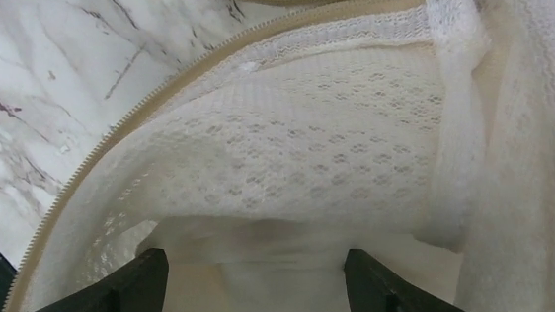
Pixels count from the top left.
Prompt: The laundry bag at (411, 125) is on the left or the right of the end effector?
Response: right

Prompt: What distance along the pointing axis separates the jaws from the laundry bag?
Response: 0.01 m

